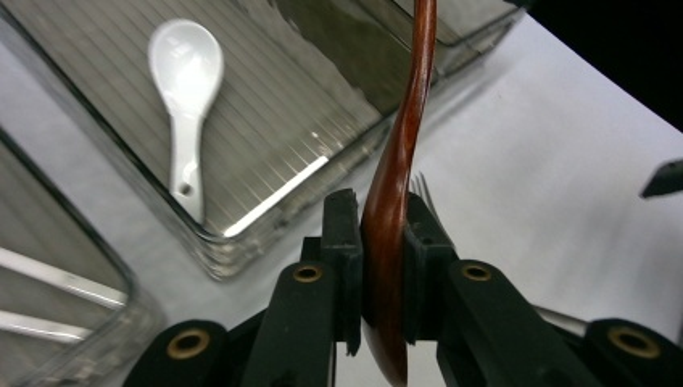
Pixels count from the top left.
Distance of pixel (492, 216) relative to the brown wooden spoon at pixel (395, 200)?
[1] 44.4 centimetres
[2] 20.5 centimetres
[2] 20.5 centimetres
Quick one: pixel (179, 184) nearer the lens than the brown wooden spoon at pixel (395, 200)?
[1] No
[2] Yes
[1] No
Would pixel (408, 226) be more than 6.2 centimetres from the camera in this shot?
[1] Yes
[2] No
[1] Yes
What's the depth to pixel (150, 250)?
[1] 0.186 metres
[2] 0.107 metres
[1] 0.186 metres
